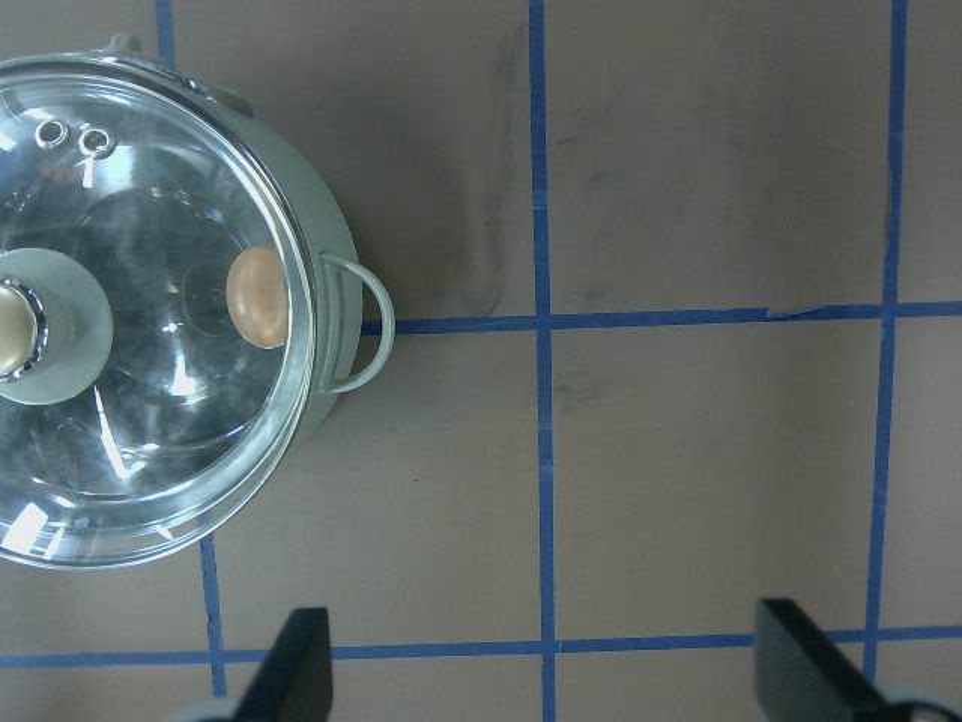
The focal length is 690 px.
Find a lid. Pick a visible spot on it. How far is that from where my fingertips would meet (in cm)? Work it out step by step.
Where the fingertips would meet: pixel (537, 617), depth ≈ 16.0 cm
Lid: pixel (148, 417), depth ≈ 42.0 cm
Ahead = object depth - fingertip depth = 42.0 - 16.0 = 26.0 cm
Right of the fingertips ≈ -21.8 cm
Down from the fingertips ≈ -2.3 cm
Straight-line distance = √(ahead² + right² + down²) = √(26.0² + (-21.8)² + (-2.3)²) = 34.0 cm
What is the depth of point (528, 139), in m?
0.458
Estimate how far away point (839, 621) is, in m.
0.504
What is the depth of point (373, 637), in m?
0.507
